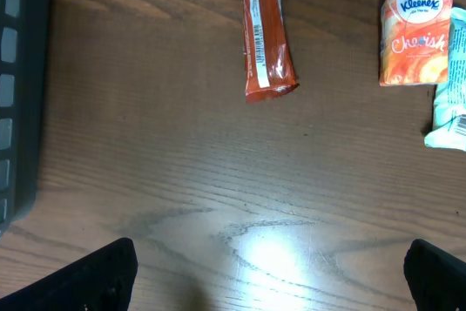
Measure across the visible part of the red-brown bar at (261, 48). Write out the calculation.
Real size ≈ 3.9 cm
Opposite edges: (245, 49), (288, 48)
Apparent size = √((288 − 245)² + (49 − 48)²) = 43 px
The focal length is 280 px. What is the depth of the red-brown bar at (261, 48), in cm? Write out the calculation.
Distance = focal length × real size ÷ apparent size = 280 × 3.9 ÷ 43 = 25.4 cm
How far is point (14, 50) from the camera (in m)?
0.233
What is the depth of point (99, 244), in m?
0.308
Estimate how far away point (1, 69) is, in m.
0.224
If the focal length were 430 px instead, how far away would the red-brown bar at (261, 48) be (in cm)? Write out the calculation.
Distance = focal length × real size ÷ apparent size = 430 × 3.9 ÷ 43 = 39.0 cm
